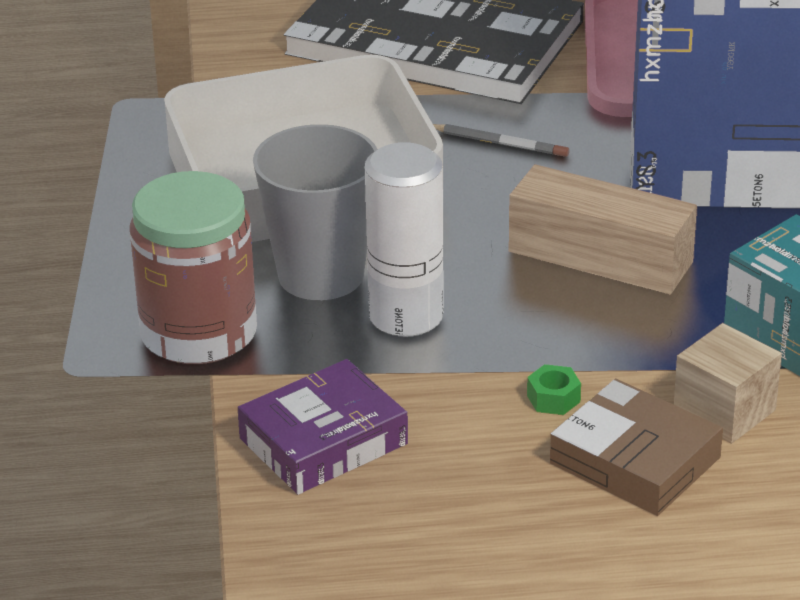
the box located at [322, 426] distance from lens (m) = 1.53
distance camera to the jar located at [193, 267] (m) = 1.58
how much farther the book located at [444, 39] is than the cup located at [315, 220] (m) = 0.32
